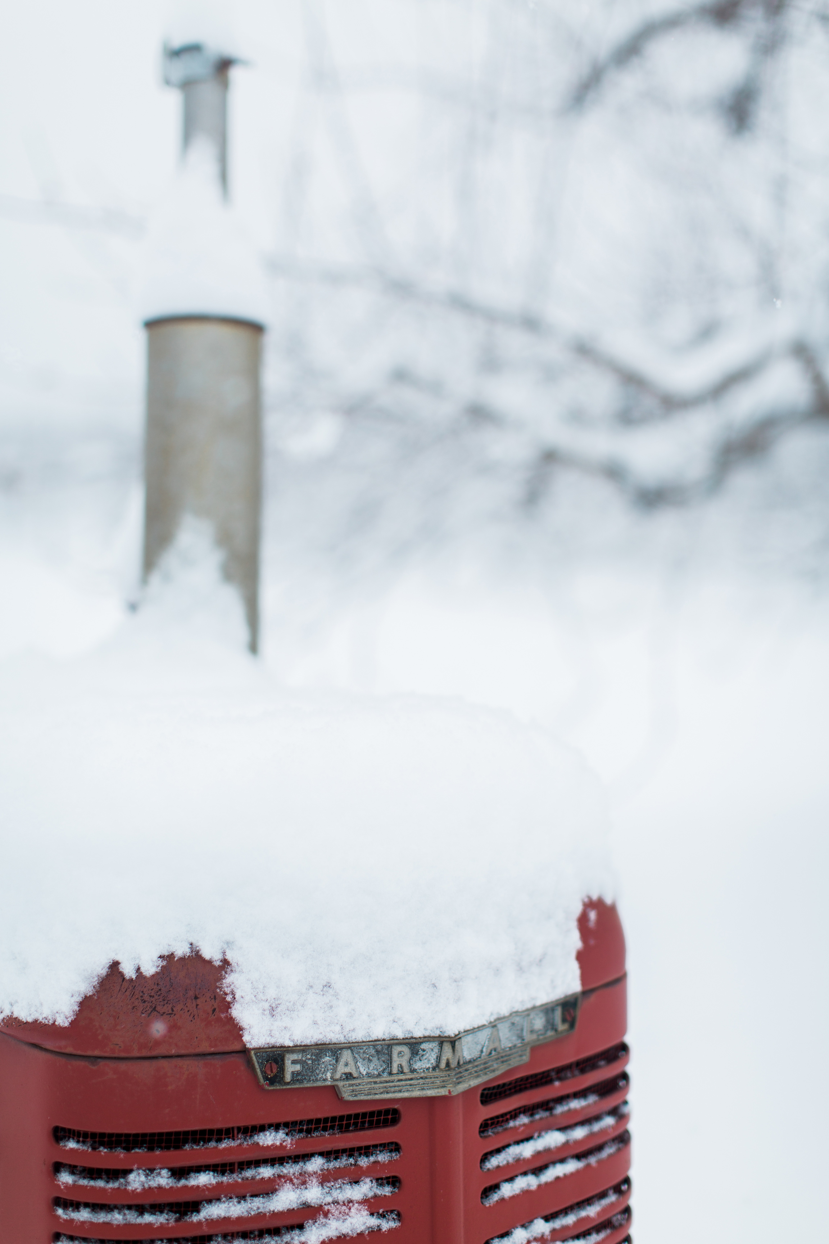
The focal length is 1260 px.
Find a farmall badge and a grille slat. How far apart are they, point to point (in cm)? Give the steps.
Farmall badge: at (416, 1059), depth ~ 83.7 cm
Grille slat: at (221, 1168), depth ~ 83.5 cm
Gap across the image ~ 14.8 cm
Depth gap = 83.7 - 83.5 = 0.2 cm
Distance = sqrt(gap across the image**2 + depth gap**2) = sqrt(14.8**2 + 0.2**2) = 14.8 cm
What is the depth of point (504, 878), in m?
0.890
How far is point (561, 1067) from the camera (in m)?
0.945
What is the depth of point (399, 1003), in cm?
84.0
